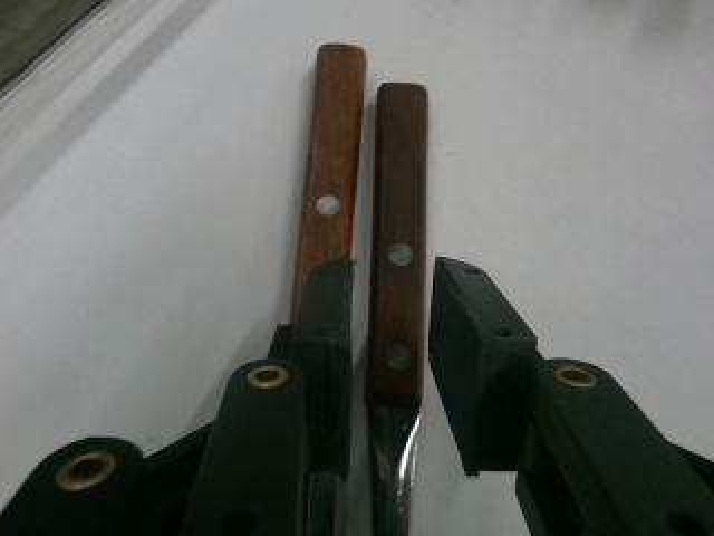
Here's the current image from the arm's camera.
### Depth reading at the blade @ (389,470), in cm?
about 9.1 centimeters

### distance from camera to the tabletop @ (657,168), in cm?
about 15.8 centimeters

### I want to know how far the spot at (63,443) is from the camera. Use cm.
about 11.0 centimeters

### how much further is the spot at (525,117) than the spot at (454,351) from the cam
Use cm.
about 7.8 centimeters

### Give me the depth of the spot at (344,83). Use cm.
about 14.7 centimeters

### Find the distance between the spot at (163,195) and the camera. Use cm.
about 14.0 centimeters

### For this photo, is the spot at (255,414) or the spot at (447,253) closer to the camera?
the spot at (255,414)

